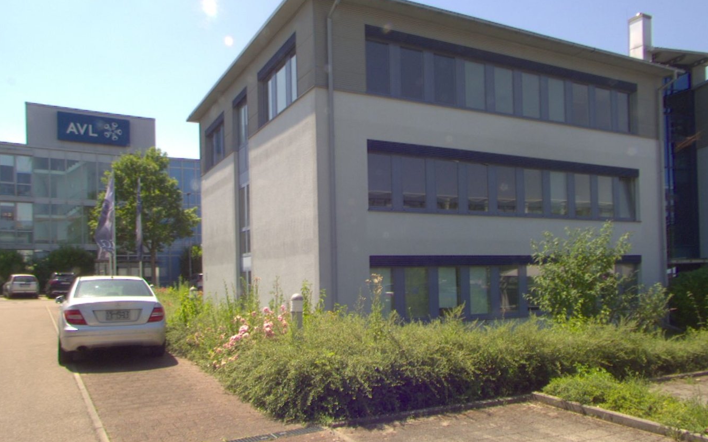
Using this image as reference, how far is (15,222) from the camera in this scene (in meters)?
38.7

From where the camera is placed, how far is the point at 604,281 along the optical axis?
10.2m

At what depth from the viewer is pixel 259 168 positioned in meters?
18.3

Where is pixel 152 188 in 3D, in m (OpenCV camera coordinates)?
(-15.51, -2.39, 38.83)

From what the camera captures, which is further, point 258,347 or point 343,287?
point 343,287

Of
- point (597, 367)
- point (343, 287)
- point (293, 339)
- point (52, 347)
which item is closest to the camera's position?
point (293, 339)

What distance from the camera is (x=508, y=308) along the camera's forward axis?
58.2 ft

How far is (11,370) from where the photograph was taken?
7.51 meters

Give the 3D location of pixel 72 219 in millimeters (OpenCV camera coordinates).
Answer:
(-24158, -179, 42638)

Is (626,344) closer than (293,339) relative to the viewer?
No

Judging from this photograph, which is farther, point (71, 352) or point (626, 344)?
point (71, 352)

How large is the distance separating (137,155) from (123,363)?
3178 centimetres

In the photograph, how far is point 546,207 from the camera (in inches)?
738

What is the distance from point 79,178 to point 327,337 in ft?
145

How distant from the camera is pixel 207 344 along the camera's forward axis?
8447 mm

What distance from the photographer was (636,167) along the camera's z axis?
828 inches

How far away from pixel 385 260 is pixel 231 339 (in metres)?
7.76

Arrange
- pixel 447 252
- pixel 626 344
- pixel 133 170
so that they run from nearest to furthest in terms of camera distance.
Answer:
pixel 626 344
pixel 447 252
pixel 133 170

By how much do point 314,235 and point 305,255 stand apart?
0.83 metres

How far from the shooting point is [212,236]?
23.9m

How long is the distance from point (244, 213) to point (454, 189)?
869 centimetres

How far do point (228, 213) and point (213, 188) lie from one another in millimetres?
2853

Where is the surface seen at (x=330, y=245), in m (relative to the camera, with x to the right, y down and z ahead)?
(-0.66, 0.64, 14.15)
